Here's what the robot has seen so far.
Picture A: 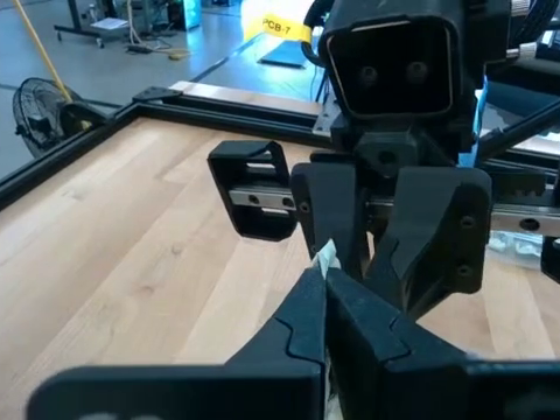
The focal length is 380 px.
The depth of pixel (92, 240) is 38.5 centimetres.
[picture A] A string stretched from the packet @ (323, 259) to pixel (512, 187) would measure 8.4 centimetres.
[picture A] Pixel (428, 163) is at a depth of 16.2 centimetres.
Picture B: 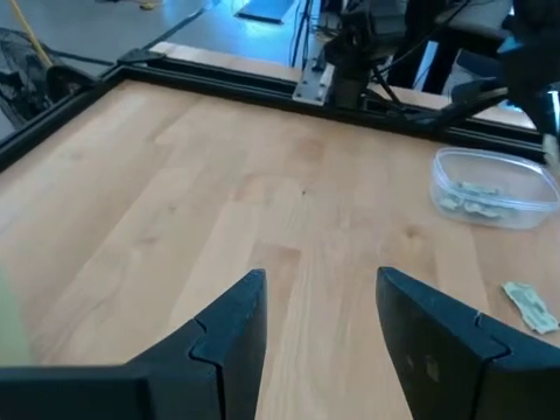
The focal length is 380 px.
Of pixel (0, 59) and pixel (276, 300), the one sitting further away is pixel (0, 59).
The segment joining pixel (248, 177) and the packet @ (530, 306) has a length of 34.3 centimetres.
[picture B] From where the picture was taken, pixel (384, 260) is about 40.0 centimetres away.
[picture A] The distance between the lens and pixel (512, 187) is 14.4 centimetres.
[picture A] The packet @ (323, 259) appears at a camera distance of 11.8 centimetres.
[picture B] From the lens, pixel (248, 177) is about 48.5 centimetres away.
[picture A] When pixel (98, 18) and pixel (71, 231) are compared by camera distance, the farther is pixel (98, 18).
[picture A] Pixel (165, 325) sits 30.8 centimetres from the camera.
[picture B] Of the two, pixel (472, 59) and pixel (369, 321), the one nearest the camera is pixel (369, 321).
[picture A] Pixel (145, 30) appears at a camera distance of 495.0 centimetres.
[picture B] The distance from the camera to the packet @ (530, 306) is 37.2 centimetres.
